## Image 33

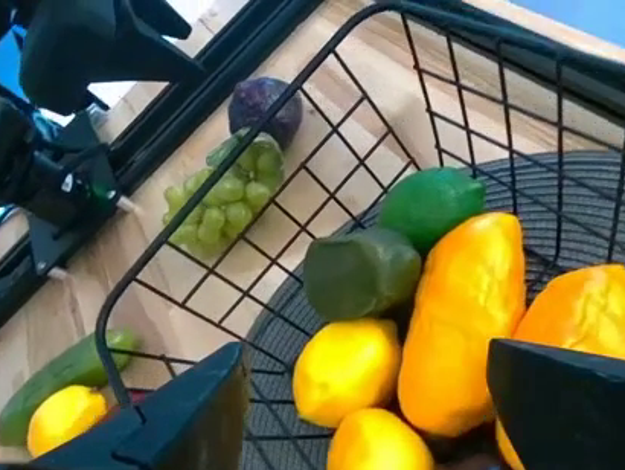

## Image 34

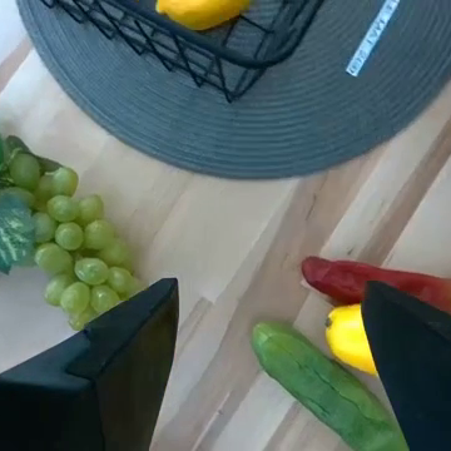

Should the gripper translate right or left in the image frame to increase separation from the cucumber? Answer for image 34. Left.
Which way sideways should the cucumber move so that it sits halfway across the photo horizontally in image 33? Right.
